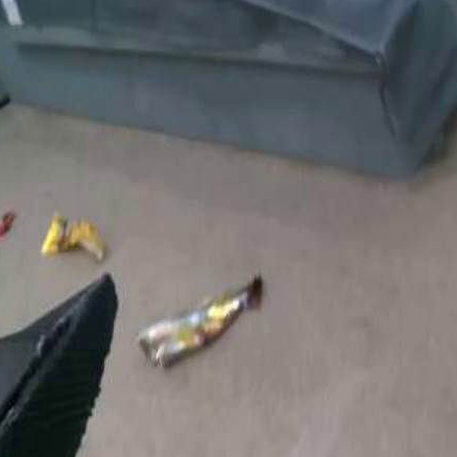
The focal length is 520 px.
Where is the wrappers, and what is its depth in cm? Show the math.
Pixel: (197, 320)
Edge pixels: (144, 353), (262, 294)
Span in pixels = sqrt((262 - 144)^2 + (353 - 294)^2) = 132 px
Physical span: about 19.9 cm
Depth = focal length * physical span / span in pixels = 520 * 19.9 / 132 = 78.4 cm
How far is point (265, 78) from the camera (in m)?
1.02
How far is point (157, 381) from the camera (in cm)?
78.4
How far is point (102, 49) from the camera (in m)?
1.28
